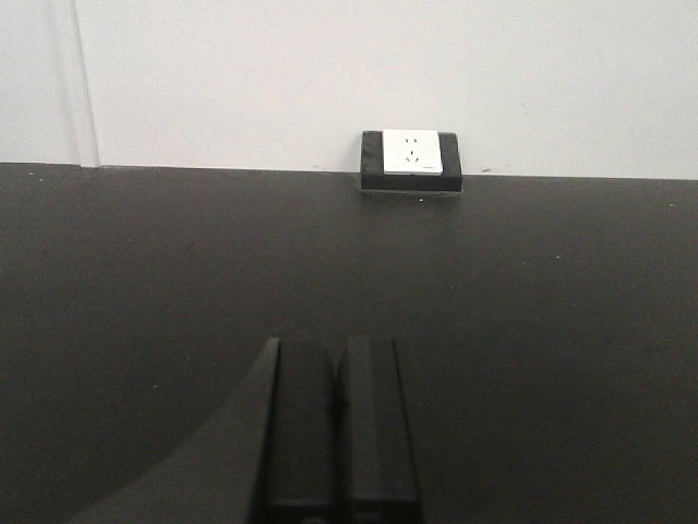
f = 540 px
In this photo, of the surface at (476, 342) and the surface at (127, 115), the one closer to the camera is the surface at (476, 342).
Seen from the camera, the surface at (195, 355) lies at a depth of 0.41 m.
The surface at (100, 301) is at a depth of 0.48 m.
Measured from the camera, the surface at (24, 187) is 0.75 m away.
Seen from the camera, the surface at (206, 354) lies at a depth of 0.41 m.
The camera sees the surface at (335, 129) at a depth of 0.83 m.
